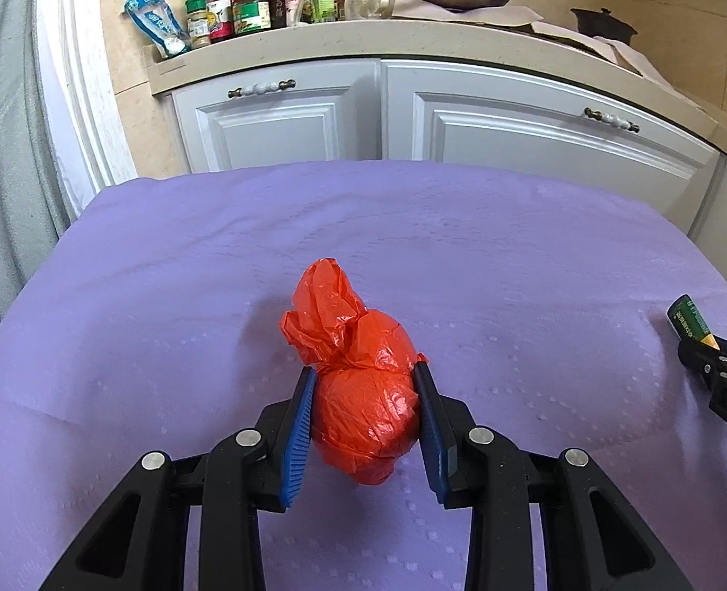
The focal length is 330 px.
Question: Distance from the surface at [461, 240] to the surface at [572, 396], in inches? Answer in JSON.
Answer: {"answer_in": 5.3}

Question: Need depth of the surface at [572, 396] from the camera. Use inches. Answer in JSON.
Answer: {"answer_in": 5.3}

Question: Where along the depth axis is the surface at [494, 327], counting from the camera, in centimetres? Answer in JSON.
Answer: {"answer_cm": 17.0}

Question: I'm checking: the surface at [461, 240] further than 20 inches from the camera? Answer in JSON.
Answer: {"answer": false}

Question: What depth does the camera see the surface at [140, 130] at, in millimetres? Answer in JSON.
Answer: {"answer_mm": 423}

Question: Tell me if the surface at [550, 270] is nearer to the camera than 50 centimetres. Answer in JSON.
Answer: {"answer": true}

